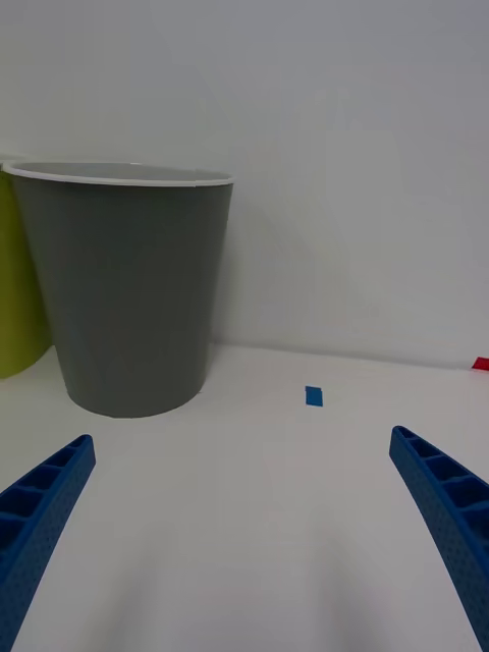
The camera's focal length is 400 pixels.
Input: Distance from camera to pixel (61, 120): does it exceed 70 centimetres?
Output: No.
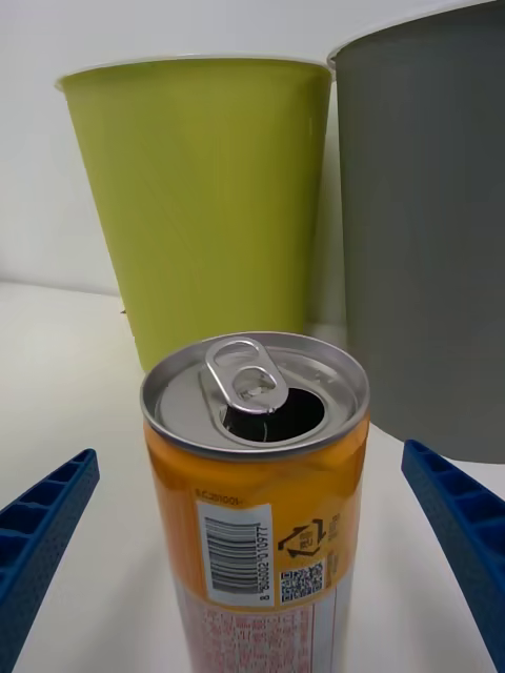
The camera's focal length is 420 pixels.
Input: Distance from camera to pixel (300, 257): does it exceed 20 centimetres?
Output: Yes.
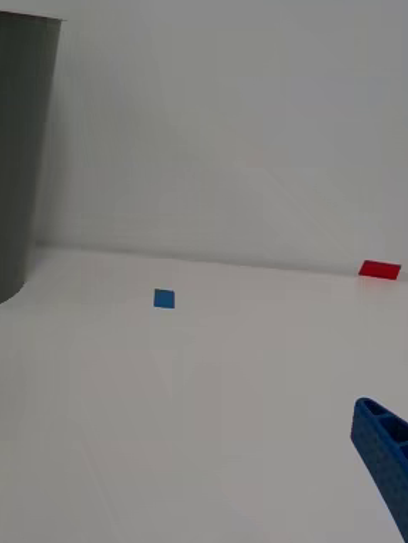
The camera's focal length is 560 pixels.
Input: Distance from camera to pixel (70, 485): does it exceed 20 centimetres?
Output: Yes.
